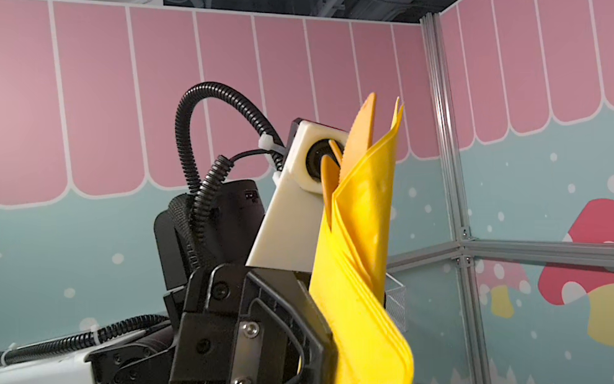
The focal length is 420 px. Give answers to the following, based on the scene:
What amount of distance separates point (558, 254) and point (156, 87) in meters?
0.77

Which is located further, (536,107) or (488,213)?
(488,213)

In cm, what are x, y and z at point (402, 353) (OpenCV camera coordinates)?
(2.4, 3.7, 10.0)

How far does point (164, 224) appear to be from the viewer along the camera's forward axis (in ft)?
1.01

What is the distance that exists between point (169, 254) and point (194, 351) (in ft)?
0.38

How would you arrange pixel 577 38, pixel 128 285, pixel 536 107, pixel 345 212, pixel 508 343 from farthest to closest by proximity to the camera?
pixel 508 343, pixel 128 285, pixel 536 107, pixel 577 38, pixel 345 212

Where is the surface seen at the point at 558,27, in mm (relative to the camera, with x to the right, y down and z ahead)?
(437, -270, 640)

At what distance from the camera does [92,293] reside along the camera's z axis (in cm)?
76.7

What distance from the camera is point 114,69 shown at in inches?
31.47

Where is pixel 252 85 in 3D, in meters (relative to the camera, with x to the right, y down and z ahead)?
(-0.094, -0.196, 0.858)

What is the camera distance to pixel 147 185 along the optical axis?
0.80 metres

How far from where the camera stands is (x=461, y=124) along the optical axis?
36.22 inches

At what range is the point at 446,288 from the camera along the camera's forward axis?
93.7 cm

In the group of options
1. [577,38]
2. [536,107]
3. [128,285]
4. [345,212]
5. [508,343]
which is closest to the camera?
[345,212]

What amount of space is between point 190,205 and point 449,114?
79.5 centimetres

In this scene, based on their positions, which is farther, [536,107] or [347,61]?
[347,61]

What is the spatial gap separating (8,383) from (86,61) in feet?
1.83

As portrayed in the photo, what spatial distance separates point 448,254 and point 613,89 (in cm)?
48.4

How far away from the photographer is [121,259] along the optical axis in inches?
30.69

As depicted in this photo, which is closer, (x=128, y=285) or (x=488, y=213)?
(x=128, y=285)

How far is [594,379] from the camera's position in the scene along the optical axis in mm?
648

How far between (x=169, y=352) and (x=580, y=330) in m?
0.70

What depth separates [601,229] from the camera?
601 millimetres
